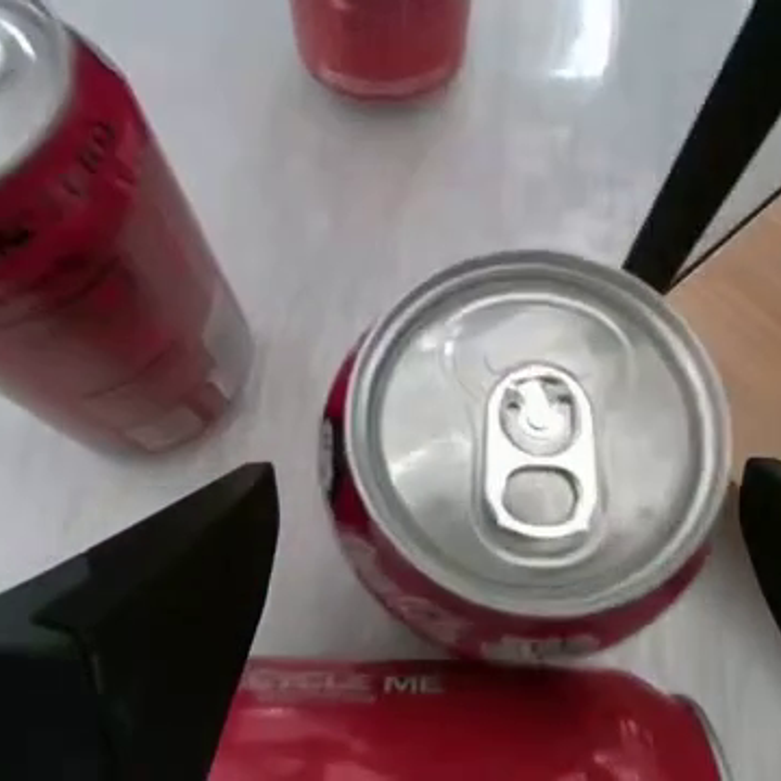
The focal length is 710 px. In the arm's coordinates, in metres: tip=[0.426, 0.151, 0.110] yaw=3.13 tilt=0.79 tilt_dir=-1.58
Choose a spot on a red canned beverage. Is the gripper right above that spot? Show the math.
Red canned beverage: pixel (523, 443)
Spot straight below the gripper: (509, 509)
Gap right in the image ≈ 0.001 m
Gap up in the image ≈ 0.005 m
Image right, in the arm's axes = (cos(yaw), sin(yaw)) = (cos(3.13), sin(3.13)) = (-1.000, 0.012)
Image up, in the arm's axes = (-sin(yaw), cos(yaw)) = (-0.012, -1.000)
Move = gap right × image right + gap up × image up = 0.001 × (-1.000, 0.012) + 0.005 × (-0.012, -1.000) = (-0.001, -0.005) m
Goal = tip + move = (0.426, 0.151) + (-0.001, -0.005) = (0.425, 0.146) m
Distance to move = √((-0.001)² + (-0.005)²) = 0.005 m
Lined up (within 0.02 m)? 0.005 < 0.02, so yes
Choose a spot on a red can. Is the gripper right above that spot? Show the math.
Red can: pixel (467, 727)
Spot straight below the gripper: (509, 509)
Gap right in the image ≈ -0.006 m
Gap up in the image ≈ -0.032 m
Image right, in the arm's axes = (cos(yaw), sin(yaw)) = (cos(3.13), sin(3.13)) = (-1.000, 0.012)
Image up, in the arm's axes = (-sin(yaw), cos(yaw)) = (-0.012, -1.000)
Move = gap right × image right + gap up × image up = -0.006 × (-1.000, 0.012) + (-0.032) × (-0.012, -1.000) = (0.006, 0.032) m
Goal = tip + move = (0.426, 0.151) + (0.006, 0.032) = (0.432, 0.183) m
Distance to move = √(0.006² + 0.032²) = 0.033 m
Lined up (within 0.02 m)? 0.033 ≥ 0.02, so no
